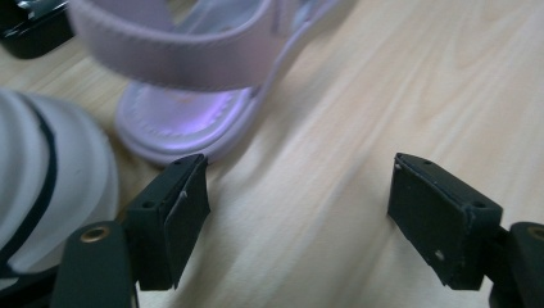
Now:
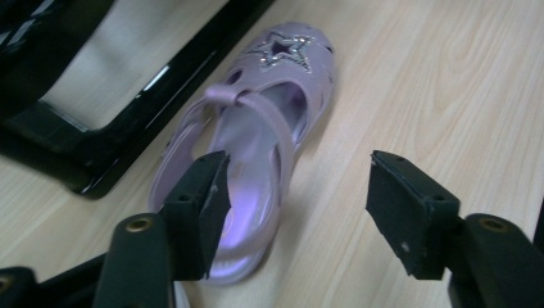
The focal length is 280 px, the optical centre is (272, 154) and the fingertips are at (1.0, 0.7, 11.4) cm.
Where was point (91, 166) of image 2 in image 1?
[26, 9]
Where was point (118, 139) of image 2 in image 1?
out of view
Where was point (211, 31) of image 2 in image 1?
out of view
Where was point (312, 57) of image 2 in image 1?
out of view
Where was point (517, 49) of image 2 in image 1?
out of view
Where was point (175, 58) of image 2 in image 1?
out of view
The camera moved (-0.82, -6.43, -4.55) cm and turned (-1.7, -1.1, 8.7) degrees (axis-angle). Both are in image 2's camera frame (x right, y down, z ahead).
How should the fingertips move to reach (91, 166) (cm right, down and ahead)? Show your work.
Same point in image 1: (26, 9)
Lens distortion: small
With the camera's turn undone = (26, 9) rotated by (1.7, 1.1, -8.7) degrees = (13, 40)
Parallax in y = 40 - 166 = -126 px
Pixels from centre = 40 - 154 = -114 px
Depth = (focal length * move down - pixels from centre * move ahead) / parallax = (280 * (-6.43) - (-114) * (-4.55)) / (-126) = (-1800.4 - 518.7) / (-126) = -2319.1 / (-126) = 18.4 cm
Right of the camera = (x - centre x) * depth / focal length = (91 - 272) * 18.4 / 280 = -11.9 cm
Down from the camera = (y - centre y) * depth / focal length = (166 - 154) * 18.4 / 280 = 0.8 cm
Offset = (right, down, depth) - fingertips = (-11.9, 0.8, 18.4) - (1.0, 0.7, 11.4) = (-12.9, 0.1, 7.0) cm
If I closed now, would that point be between the fingertips? no
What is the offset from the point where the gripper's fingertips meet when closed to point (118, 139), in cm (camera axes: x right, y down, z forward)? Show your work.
Same point in image 1: out of view, so can't triangulate
Depth: about 19.1 cm
Right of the camera = (x - centre x) * depth / focal length = (118 - 272) * 19.1 / 280 = -10.5 cm
Down from the camera = (y - centre y) * depth / focal length = (139 - 154) * 19.1 / 280 = -1.0 cm
Offset = (right, down, depth) - fingertips = (-10.5, -1.0, 19.1) - (1.0, 0.7, 11.4) = (-11.5, -1.7, 7.7) cm
If I closed now, would that point be between the fingertips? no
